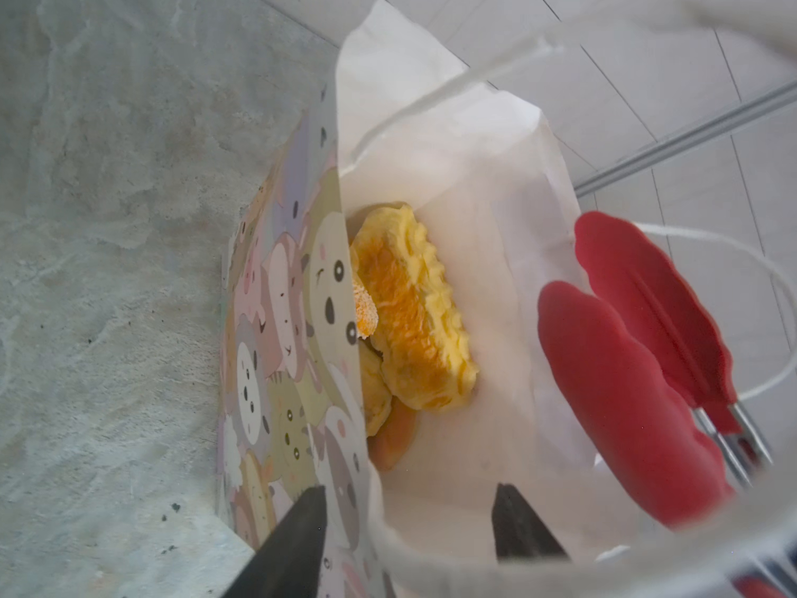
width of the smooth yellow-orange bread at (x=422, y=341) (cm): 5.5
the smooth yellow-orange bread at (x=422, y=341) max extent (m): 0.140
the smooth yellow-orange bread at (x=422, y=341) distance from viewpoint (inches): 9.6
